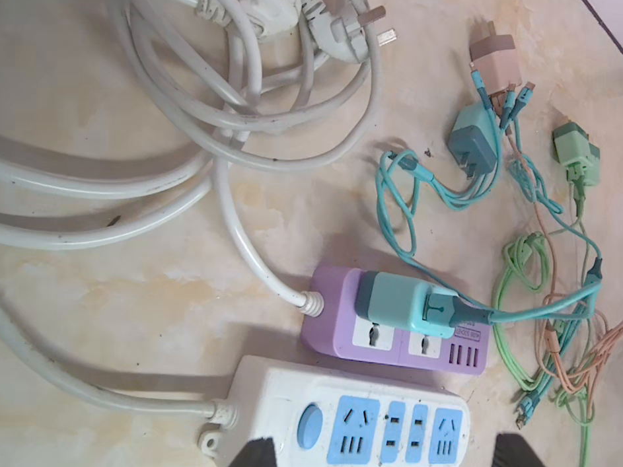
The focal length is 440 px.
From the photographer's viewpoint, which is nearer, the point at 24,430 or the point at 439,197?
the point at 24,430

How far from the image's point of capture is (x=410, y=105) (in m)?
0.336

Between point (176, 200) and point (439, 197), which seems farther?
point (439, 197)

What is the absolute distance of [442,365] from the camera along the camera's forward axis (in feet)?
1.008

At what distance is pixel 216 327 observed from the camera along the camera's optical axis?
0.804 ft

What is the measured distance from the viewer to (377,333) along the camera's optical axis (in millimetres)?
270

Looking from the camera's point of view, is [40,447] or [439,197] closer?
[40,447]

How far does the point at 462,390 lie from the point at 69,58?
0.346m

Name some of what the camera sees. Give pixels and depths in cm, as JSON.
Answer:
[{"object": "dark teal charger", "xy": [472, 143], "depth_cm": 33.9}, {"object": "teal plug", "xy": [399, 304], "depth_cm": 22.8}, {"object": "green adapter", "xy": [574, 152], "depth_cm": 45.7}, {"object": "purple power strip", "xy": [386, 341], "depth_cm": 27.4}, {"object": "beige adapter", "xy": [491, 53], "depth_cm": 36.7}]

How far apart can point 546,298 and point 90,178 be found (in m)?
0.424

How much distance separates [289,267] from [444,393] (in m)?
0.147

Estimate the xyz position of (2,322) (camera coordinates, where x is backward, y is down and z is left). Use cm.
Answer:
(-18.9, 3.0, 11.3)

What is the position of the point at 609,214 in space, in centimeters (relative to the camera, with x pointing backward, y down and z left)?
(-58.0, -2.5, -43.3)

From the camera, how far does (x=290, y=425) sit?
0.770ft

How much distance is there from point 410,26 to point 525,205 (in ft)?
0.726

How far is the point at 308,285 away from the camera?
278mm

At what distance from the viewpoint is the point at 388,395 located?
277 millimetres

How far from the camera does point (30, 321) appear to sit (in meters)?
0.201
